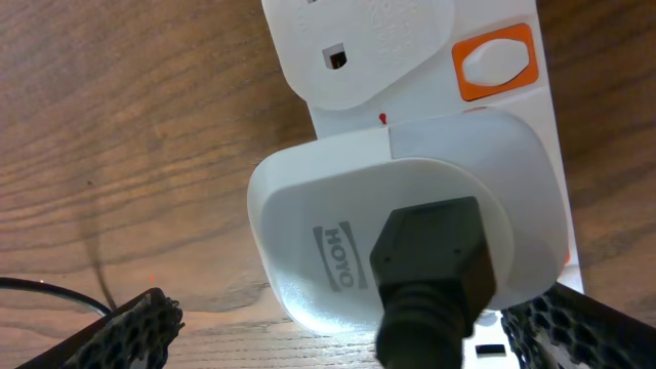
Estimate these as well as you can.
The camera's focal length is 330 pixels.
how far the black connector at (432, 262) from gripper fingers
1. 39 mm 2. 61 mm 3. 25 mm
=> 2
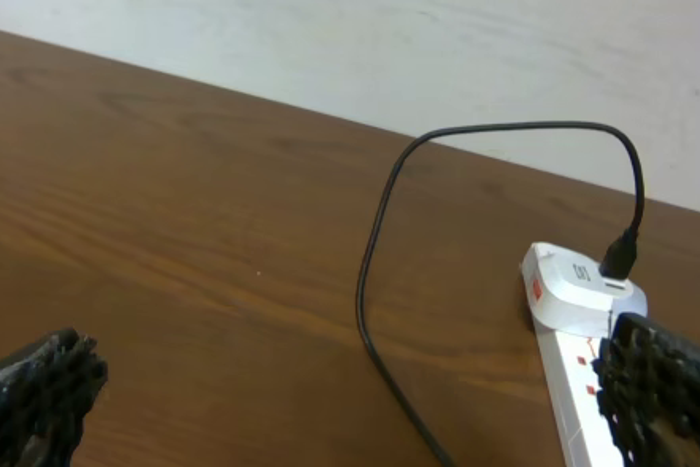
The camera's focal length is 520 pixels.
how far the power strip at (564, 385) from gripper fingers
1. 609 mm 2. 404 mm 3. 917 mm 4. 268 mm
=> 4
